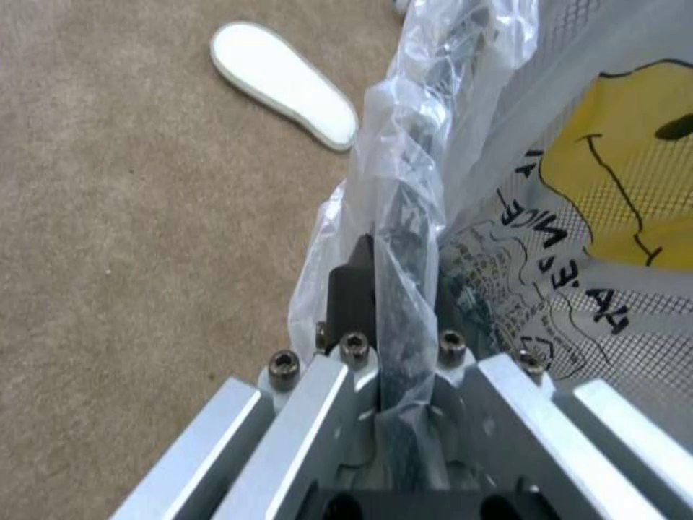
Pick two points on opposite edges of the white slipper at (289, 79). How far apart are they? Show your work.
Physical span ≈ 9.4 cm
Edge pixels: (272, 107), (303, 58)
Apparent span = sqrt((303 - 272)^2 + (107 - 58)^2) = 58 px
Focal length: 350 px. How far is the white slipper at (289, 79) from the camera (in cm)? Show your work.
Distance from the camera = focal length * physical span / apparent span = 350 * 9.4 / 58 = 56.7 cm
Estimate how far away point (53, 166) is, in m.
0.424
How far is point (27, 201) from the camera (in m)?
0.399
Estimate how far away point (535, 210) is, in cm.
22.4
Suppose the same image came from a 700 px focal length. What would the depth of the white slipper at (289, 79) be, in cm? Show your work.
Distance from the camera = focal length * physical span / apparent span = 700 * 9.4 / 58 = 113.4 cm
